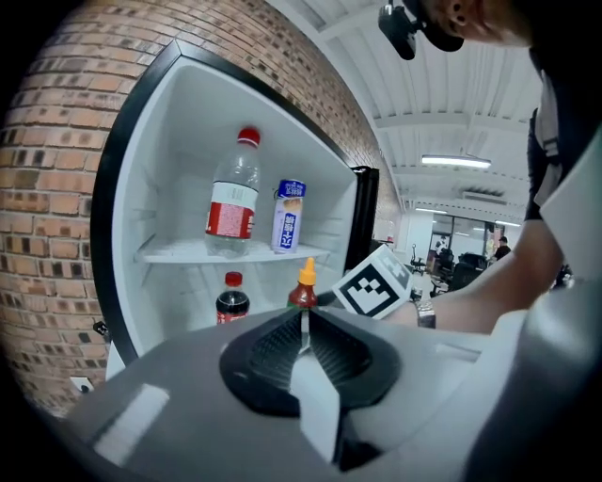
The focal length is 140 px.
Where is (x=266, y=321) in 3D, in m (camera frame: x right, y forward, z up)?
(-0.024, 0.080, -0.051)

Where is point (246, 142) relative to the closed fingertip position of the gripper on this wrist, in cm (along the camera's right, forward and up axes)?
(-8.4, 4.6, 18.0)

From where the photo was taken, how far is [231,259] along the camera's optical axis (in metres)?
0.152

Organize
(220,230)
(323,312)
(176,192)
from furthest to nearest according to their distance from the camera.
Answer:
(176,192) > (220,230) > (323,312)

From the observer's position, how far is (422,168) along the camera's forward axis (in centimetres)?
253.8

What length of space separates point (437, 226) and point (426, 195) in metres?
1.279

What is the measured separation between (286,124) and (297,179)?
0.604 ft

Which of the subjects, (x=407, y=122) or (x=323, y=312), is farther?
(x=407, y=122)

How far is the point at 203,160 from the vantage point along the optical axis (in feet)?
0.702

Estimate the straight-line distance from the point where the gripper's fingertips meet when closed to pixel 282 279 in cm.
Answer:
30.8

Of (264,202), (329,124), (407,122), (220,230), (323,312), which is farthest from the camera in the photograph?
(407,122)

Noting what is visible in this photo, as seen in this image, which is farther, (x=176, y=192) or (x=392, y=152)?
(x=392, y=152)

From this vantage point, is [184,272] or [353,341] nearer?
[353,341]

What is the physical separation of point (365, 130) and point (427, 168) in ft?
8.173

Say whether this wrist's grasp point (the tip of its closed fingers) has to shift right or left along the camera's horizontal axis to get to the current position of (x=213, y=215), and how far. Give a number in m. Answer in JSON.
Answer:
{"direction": "left", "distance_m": 0.106}

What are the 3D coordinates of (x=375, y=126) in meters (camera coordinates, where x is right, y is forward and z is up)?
(0.959, 1.534, 1.554)

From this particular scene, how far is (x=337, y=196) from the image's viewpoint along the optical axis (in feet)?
1.056

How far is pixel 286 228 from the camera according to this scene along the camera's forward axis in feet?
0.724

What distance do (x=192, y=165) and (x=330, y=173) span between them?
0.911 ft

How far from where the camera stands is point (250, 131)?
163 millimetres

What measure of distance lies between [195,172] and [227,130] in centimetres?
10.5

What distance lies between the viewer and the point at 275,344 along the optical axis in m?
0.071

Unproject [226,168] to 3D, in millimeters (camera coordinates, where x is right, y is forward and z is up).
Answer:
(-89, 138, 79)

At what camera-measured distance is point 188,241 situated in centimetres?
21.9

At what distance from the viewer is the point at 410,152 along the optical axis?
2196 millimetres

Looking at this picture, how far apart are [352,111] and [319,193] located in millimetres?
1291

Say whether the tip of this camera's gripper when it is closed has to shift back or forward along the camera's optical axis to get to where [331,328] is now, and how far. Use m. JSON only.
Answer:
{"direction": "back", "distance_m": 0.030}
